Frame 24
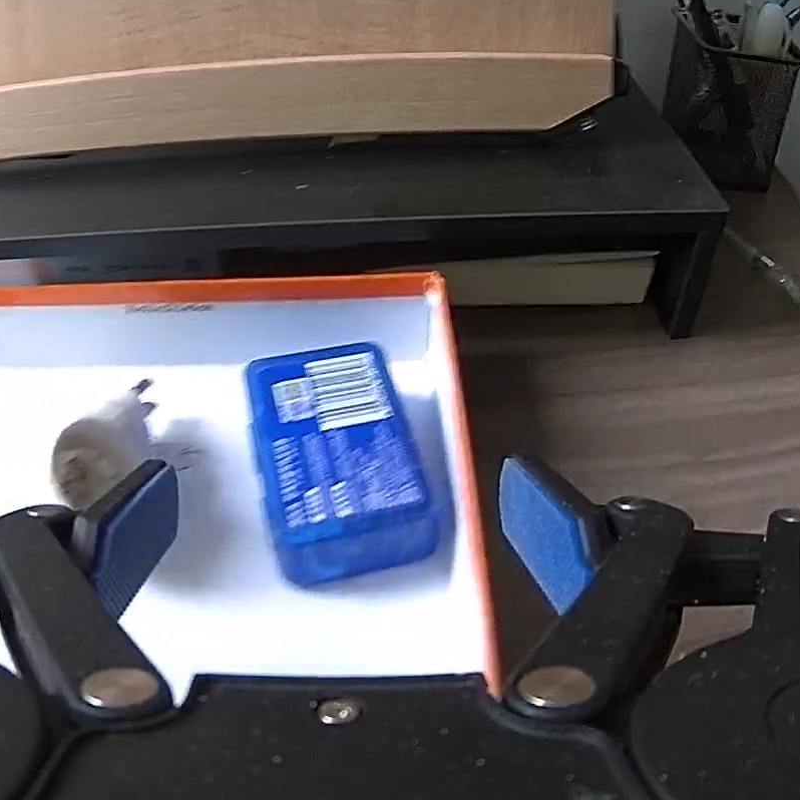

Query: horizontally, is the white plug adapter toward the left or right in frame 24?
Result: left
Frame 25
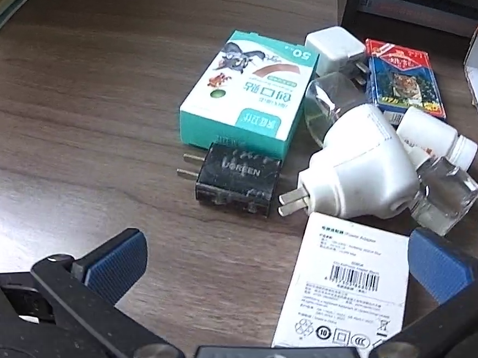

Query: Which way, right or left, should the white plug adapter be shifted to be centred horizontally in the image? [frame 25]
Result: left
